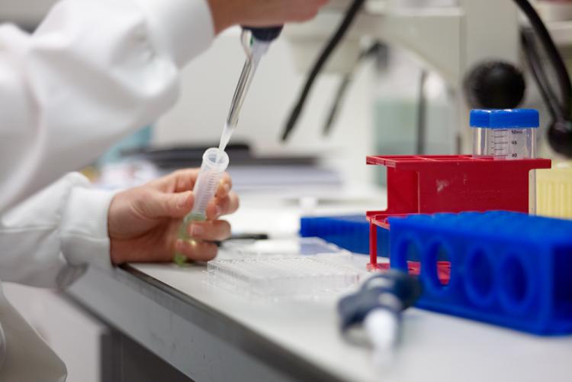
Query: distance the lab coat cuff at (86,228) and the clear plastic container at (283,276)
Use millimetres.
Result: 308 millimetres
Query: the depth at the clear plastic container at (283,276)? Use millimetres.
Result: 1044 millimetres
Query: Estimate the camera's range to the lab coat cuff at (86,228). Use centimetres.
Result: 128.3 centimetres
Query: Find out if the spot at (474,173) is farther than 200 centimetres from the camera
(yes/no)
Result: No
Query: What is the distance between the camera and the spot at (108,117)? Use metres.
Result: 0.989 metres
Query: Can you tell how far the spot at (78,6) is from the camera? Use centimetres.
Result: 100.1 centimetres
